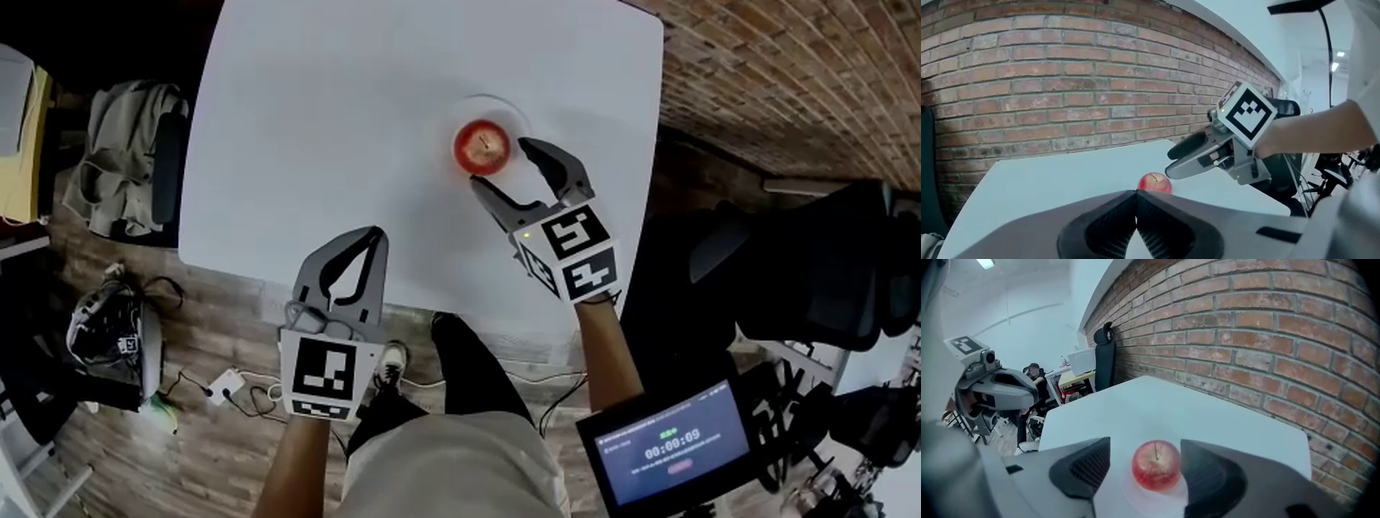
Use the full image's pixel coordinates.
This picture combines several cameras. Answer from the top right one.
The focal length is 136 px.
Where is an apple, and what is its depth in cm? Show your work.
Position in the image: (1155, 184)
Endpoints: (1140, 180), (1171, 184)
Apparent span = √((1171 − 1140)² + (184 − 180)²) = 31 px
Actual span ≈ 6.9 cm
Depth = focal length × actual span ÷ apparent span = 136 × 6.9 ÷ 31 = 30.3 cm
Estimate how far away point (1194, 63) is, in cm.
69.5
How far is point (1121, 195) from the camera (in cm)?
9.9
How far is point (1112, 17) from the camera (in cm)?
45.7
